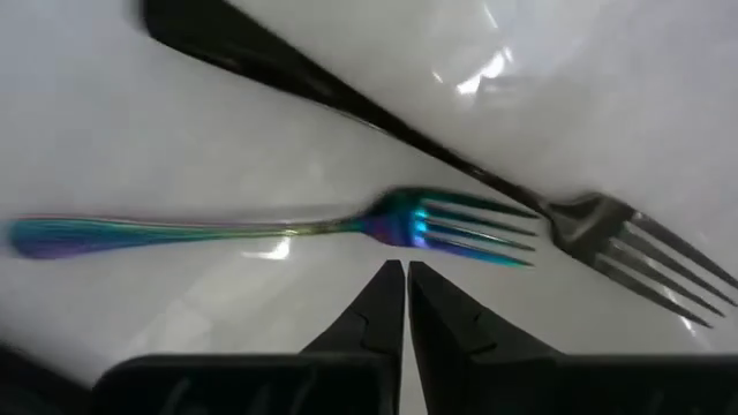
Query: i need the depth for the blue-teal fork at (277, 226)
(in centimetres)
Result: I'd estimate 13.0 centimetres.
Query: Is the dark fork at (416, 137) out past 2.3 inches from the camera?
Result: Yes
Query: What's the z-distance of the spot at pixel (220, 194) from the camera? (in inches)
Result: It's about 4.9 inches away.
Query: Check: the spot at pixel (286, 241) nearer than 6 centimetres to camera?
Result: No
